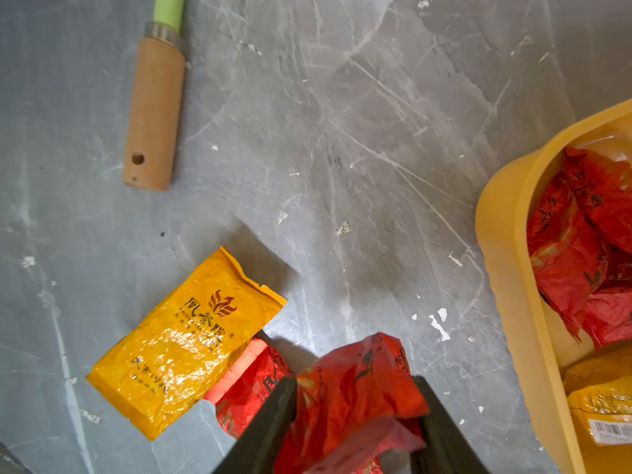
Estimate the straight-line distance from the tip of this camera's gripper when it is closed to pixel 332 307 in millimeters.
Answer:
101

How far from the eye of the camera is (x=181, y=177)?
19.1cm

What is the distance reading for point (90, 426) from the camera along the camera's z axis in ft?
0.705

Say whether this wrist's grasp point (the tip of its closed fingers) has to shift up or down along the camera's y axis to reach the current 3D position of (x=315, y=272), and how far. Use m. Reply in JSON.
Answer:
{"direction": "up", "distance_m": 0.027}

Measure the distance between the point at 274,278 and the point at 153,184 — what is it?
0.091 metres

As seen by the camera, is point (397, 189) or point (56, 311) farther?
point (56, 311)

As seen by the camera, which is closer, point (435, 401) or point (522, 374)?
point (435, 401)

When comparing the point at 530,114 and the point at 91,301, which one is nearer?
the point at 530,114

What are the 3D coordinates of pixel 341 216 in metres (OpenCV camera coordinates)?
(0.019, -0.013, 0.187)

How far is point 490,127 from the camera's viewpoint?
174 millimetres

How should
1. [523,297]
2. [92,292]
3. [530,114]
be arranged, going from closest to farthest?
1. [523,297]
2. [530,114]
3. [92,292]

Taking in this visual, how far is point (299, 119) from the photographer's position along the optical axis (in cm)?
18.2

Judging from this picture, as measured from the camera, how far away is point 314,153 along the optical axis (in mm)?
184

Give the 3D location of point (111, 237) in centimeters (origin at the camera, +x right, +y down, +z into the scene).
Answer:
(-13.6, 0.0, 19.8)

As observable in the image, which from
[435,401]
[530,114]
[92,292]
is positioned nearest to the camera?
[435,401]

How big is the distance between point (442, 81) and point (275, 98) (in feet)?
0.373

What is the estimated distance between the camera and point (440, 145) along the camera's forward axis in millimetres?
178

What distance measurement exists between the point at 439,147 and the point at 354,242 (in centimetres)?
8.6

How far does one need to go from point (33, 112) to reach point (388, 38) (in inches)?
9.11

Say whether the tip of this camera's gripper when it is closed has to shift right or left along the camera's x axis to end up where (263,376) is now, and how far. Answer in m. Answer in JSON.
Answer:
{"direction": "left", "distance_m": 0.047}

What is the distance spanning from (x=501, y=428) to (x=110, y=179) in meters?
0.335

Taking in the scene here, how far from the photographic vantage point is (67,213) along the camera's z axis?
19.8 cm

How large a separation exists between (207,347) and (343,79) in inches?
7.06

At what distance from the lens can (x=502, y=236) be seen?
0.442 ft

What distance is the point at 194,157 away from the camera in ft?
0.620

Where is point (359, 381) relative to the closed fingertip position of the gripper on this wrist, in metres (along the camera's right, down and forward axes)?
(0.002, -0.008, -0.009)

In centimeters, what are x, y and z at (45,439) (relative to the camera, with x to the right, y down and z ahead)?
(-19.3, 13.7, 21.7)
